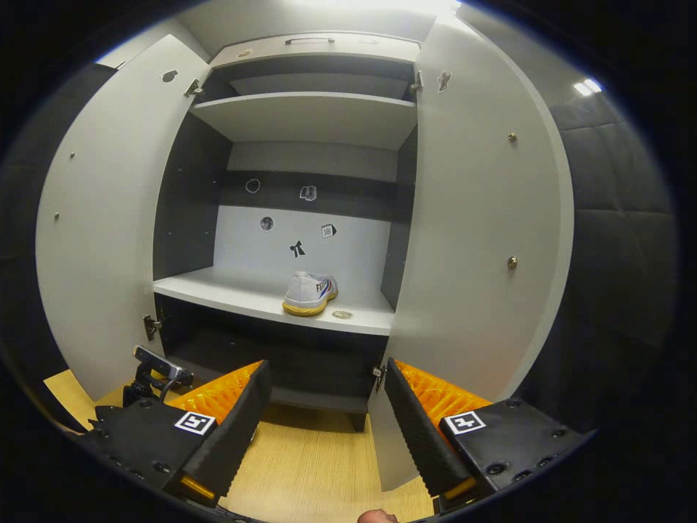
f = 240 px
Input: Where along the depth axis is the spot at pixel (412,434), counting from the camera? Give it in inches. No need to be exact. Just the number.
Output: 3
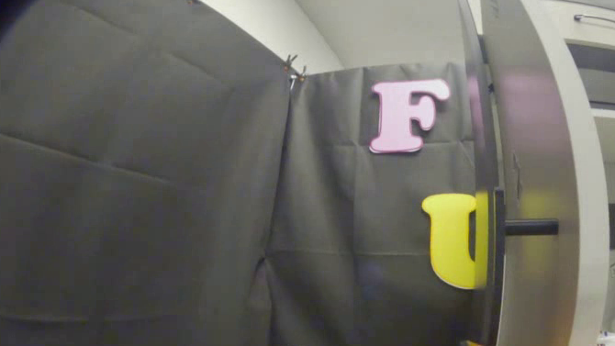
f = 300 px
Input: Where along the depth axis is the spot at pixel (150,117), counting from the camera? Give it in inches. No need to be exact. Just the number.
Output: 30
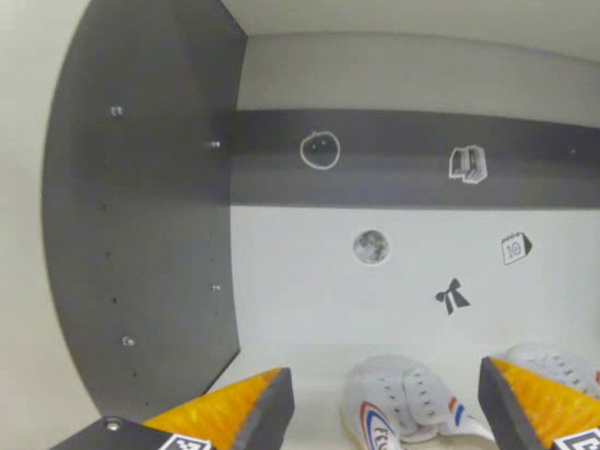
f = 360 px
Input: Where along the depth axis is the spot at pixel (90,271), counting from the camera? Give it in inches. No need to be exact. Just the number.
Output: 8
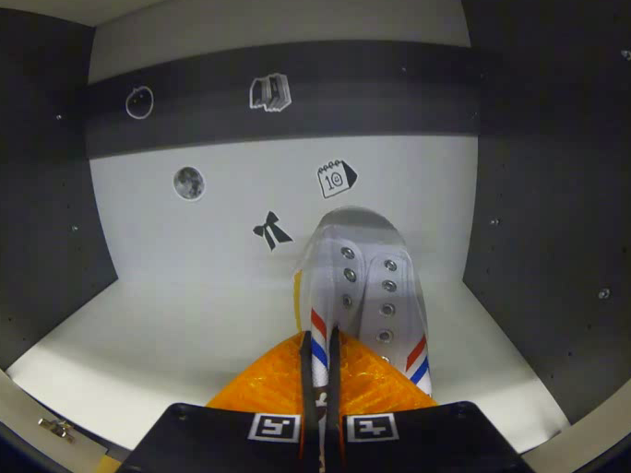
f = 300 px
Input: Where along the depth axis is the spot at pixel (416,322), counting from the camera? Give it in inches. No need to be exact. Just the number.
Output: 6
